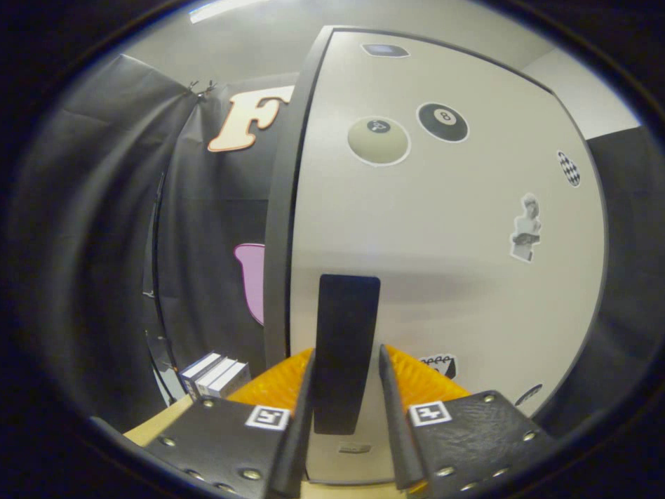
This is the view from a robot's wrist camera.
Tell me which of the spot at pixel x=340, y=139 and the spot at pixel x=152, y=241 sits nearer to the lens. the spot at pixel x=340, y=139
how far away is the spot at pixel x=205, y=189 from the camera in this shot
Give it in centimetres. 57.5 cm
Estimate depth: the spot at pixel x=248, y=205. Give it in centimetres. 56.2 cm
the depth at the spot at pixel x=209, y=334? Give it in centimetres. 57.3 cm
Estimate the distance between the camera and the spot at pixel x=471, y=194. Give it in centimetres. 13.7 cm
